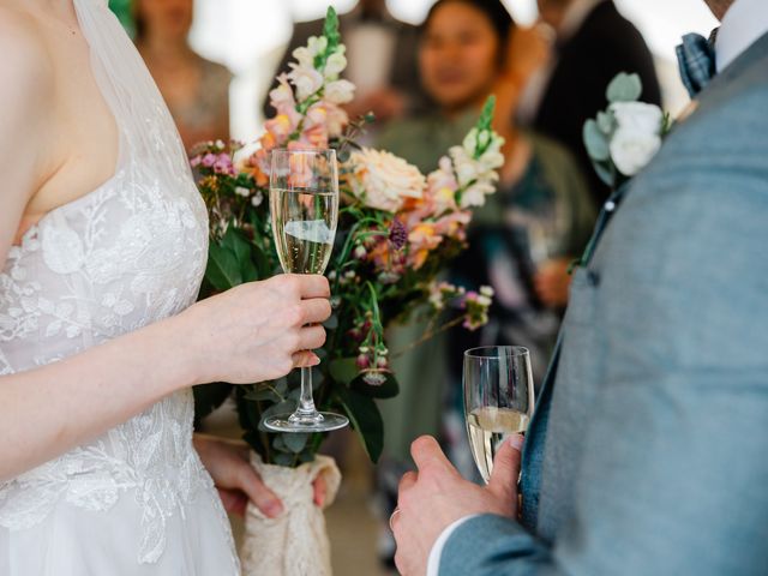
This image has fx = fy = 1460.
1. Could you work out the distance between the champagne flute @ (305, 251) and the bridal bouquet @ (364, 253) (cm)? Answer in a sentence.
It's about 13.1 cm.
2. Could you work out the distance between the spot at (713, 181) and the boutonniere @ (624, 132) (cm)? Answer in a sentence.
It's about 15.6 cm.
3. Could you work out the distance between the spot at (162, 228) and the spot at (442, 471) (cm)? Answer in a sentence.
It's about 29.0 cm.
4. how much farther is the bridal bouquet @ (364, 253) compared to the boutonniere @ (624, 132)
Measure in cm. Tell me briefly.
About 30.9 cm further away.
